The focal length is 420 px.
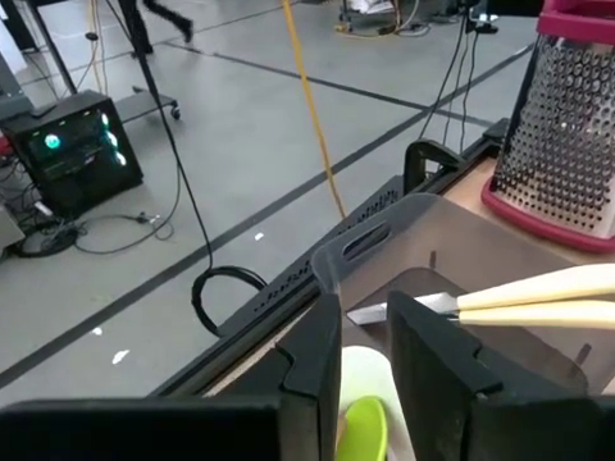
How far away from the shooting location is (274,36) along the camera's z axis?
4.537 meters

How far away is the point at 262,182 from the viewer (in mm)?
2244

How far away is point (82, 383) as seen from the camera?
138.8 centimetres

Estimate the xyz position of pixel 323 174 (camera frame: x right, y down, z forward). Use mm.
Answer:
(87, -298, 2231)

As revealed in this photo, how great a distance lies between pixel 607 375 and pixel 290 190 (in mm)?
1929

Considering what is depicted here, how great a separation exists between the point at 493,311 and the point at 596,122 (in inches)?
7.56

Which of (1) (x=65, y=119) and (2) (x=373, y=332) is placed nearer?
(2) (x=373, y=332)

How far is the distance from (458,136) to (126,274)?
192.2 centimetres

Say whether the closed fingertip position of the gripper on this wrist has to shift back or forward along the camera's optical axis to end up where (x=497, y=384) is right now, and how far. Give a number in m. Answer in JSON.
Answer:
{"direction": "back", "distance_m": 0.051}

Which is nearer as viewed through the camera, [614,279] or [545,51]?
[614,279]

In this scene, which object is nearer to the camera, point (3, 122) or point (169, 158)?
point (3, 122)

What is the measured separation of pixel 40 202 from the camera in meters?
2.163

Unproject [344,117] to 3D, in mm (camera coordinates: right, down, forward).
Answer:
(246, -759, 2783)

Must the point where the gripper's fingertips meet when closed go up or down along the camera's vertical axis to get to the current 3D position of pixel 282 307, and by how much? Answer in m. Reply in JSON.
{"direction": "down", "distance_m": 0.048}

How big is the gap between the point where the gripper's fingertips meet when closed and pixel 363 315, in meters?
0.239

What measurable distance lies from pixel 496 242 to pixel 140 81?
12.230 feet

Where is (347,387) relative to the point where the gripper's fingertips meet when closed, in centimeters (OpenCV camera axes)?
(1.2, 7.8, 14.9)

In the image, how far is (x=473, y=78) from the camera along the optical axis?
3042 mm

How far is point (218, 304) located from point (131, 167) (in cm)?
122.2

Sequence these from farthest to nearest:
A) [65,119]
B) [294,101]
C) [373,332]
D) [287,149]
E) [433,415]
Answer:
[294,101] → [287,149] → [65,119] → [373,332] → [433,415]

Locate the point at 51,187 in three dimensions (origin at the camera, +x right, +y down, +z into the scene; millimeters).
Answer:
(-1287, -216, 2118)

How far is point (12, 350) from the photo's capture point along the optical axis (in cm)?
154.4

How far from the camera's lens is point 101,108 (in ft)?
7.039

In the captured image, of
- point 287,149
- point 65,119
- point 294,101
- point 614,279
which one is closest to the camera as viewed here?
point 614,279

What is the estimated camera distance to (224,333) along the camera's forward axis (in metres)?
0.346

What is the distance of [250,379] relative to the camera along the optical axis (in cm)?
6.3

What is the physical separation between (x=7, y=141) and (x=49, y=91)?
106.2 centimetres
